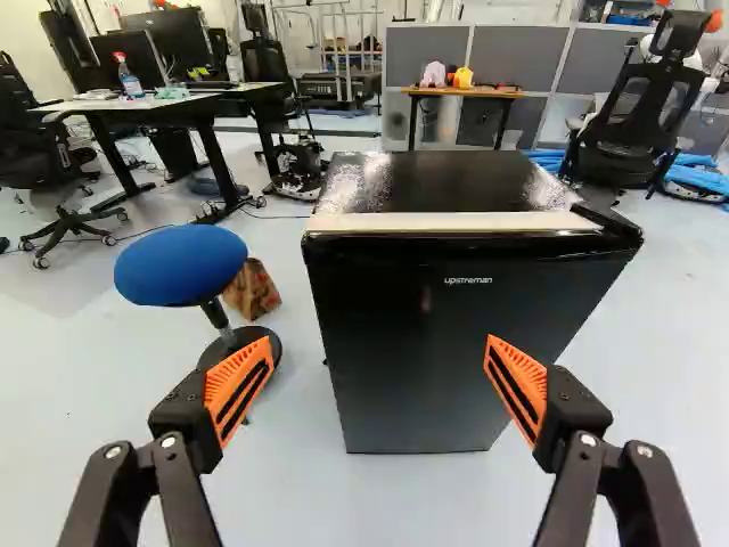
What's the z-distance of the door at (400, 341) from the camera in meters? Round it. 0.47 m
Looking from the camera, how much further away is the surface at (136, 195) than the surface at (244, 307) in meters? Round it. 1.18 m
how far apart the pale strip at (456, 222) and the door at (400, 341)
Use meters. Round it. 0.22 m
nearer the camera? the surface at (188, 25) or the pale strip at (456, 222) the pale strip at (456, 222)
how far away is the surface at (338, 336) from the camera in this shot
Use meters. Round it. 0.47 m
